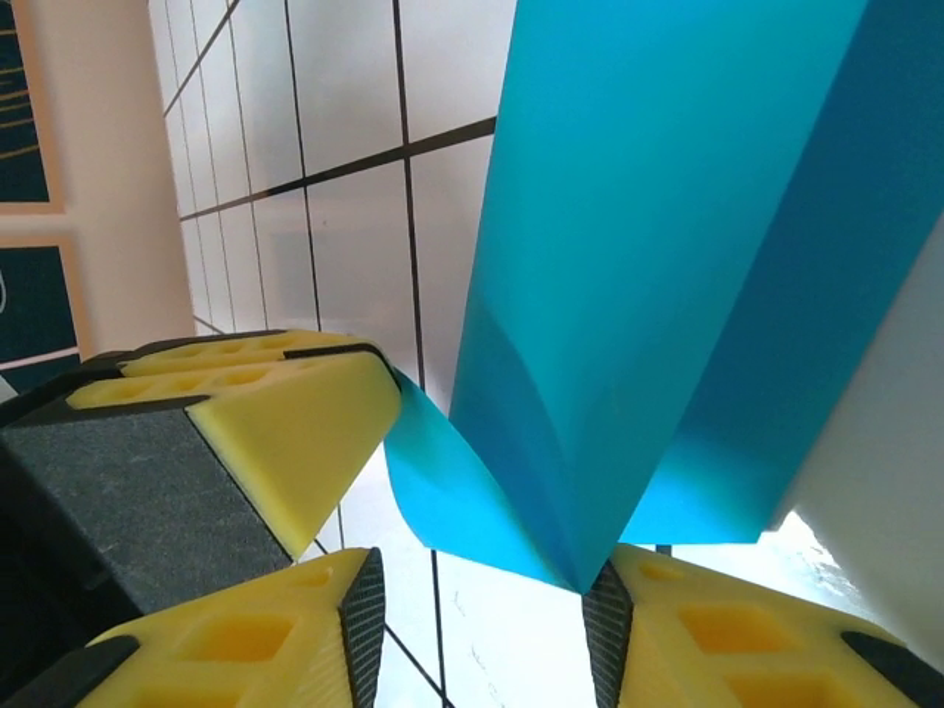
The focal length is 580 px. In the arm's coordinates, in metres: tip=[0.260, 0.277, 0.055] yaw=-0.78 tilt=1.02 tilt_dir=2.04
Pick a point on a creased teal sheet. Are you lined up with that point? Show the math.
Creased teal sheet: pixel (657, 118)
Spot straight below the gripper: (561, 546)
Gap right in the picture ≈ 0.005 m
Gap up in the picture ≈ 0.071 m
Picture right, in the arm's axes = (cos(yaw), sin(yaw)) = (cos(-0.78), sin(-0.78)) = (0.711, -0.703)
Picture up, in the arm's axes = (-sin(yaw), cos(yaw)) = (0.703, 0.711)
Move = gap right × picture right + gap up × picture up = 0.005 × (0.711, -0.703) + 0.071 × (0.703, 0.711) = (0.053, 0.047) m
Target = tip + move = (0.260, 0.277) + (0.053, 0.047) = (0.313, 0.324) m
Length of the move = √(0.053² + 0.047²) = 0.071 m
Lined up (within 0.02 m)? 0.071 ≥ 0.02, so no
